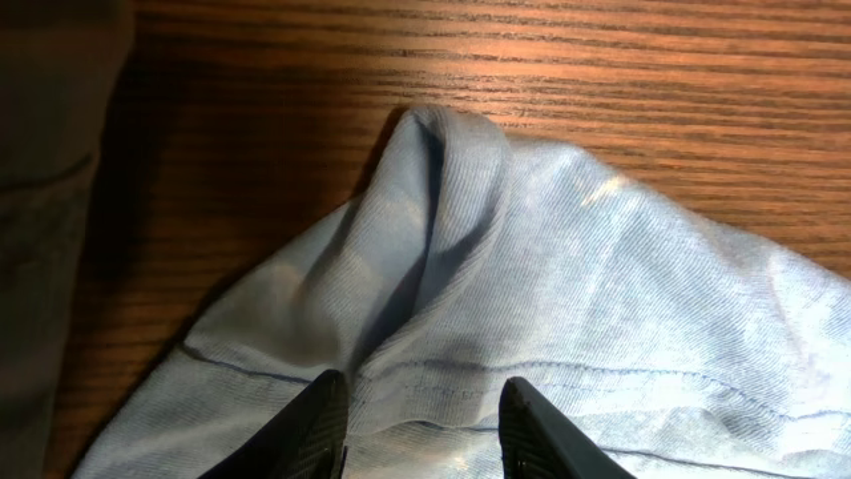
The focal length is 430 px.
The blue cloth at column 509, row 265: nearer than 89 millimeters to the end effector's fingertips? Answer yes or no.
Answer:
Yes
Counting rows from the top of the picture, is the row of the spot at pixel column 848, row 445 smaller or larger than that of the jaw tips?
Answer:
Larger
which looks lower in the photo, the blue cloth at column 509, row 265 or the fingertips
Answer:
The fingertips
